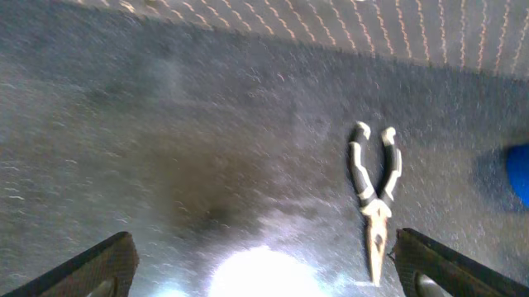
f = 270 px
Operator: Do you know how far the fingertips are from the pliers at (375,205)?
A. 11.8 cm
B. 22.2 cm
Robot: B
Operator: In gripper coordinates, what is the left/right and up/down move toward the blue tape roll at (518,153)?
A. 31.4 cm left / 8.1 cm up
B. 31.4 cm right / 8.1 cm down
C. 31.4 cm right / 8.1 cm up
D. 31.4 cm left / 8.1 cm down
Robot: B
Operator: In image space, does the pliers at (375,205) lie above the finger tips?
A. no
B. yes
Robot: B
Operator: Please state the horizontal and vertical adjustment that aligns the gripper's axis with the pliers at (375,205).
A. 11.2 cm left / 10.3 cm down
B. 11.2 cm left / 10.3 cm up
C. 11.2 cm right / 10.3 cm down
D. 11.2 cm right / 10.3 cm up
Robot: C
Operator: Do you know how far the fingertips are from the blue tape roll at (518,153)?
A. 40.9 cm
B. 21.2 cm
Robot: A
